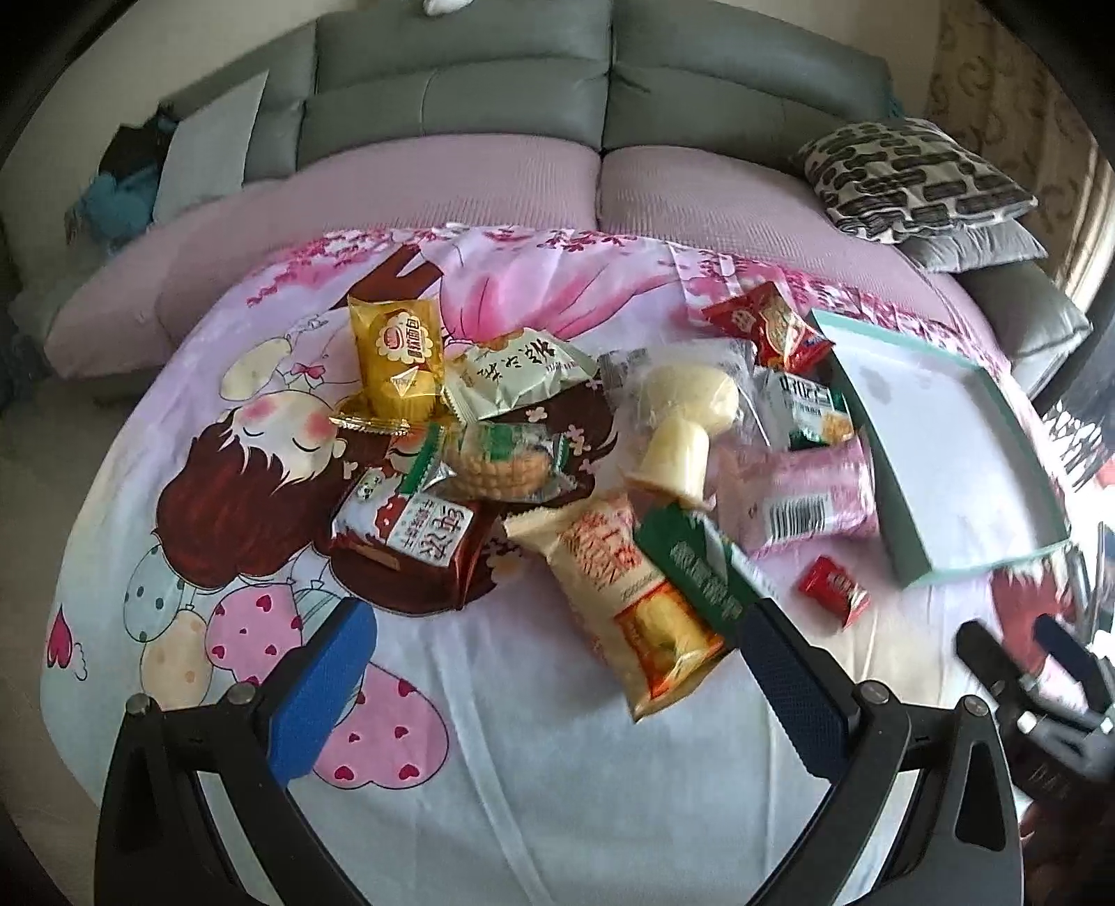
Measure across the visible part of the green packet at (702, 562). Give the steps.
Physical span ≈ 2.9 cm
Opposite edges: (677, 587), (729, 538)
Span in the image = √((729 − 677)² + (587 − 538)²) = 71 px
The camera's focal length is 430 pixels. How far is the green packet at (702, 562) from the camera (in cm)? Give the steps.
Depth = focal length × physical span / span in the image = 430 × 2.9 / 71 = 17.6 cm
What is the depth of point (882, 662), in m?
0.164
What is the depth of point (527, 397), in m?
0.244
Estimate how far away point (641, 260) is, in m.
0.349
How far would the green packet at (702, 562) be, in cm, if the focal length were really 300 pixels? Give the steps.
Depth = focal length × physical span / span in the image = 300 × 2.9 / 71 = 12.3 cm
